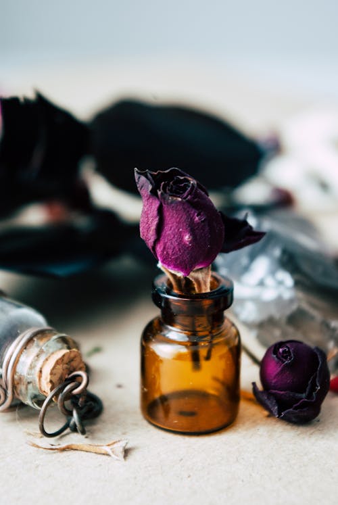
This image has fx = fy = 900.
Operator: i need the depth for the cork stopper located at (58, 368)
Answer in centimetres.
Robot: 20.6 cm.
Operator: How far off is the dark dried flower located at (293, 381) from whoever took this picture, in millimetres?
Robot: 208 mm.
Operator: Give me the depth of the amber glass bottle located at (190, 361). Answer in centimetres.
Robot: 20.8 cm.
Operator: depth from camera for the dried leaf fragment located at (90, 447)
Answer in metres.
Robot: 0.203 m.
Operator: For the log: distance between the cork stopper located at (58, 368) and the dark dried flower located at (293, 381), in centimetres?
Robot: 5.4 cm.
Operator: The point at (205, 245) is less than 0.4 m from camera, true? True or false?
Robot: True.
